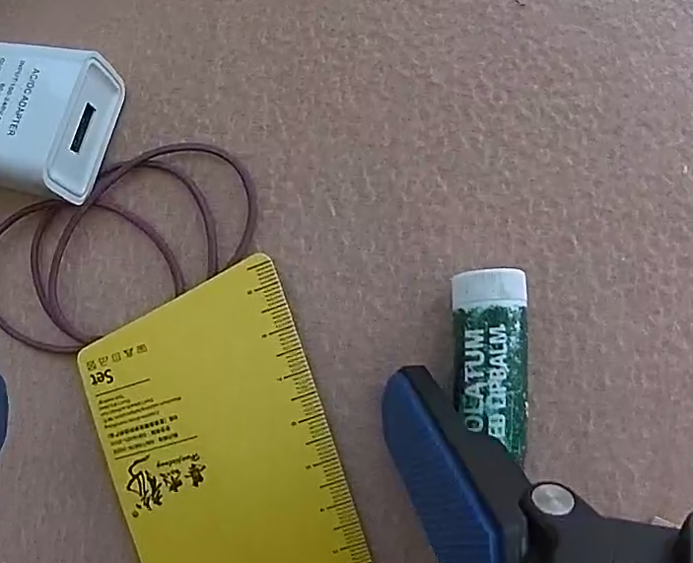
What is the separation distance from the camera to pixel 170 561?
0.12 meters

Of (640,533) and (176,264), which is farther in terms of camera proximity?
(176,264)

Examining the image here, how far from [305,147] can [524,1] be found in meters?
0.07

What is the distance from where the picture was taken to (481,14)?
140 millimetres

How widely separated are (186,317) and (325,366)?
32 mm

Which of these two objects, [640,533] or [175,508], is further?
[175,508]

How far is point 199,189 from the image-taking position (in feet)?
0.45

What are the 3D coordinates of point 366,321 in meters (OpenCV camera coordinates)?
(0.004, 0.009, 0.132)

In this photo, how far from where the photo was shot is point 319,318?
0.434 ft

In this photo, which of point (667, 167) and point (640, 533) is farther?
point (667, 167)

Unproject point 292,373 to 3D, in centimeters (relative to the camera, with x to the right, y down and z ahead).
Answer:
(-1.1, 1.9, 12.9)

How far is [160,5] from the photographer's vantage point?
0.482ft

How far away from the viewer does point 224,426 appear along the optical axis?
12.7cm

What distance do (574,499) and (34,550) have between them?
0.403 ft

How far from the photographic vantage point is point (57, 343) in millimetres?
135

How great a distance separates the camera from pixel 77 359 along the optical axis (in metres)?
0.13

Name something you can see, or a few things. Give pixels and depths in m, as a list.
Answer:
- green lip balm [488,368]: 0.114 m
- yellow ruler card [235,466]: 0.126 m
- white charger [23,116]: 0.119 m

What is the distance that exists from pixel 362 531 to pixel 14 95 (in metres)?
0.13
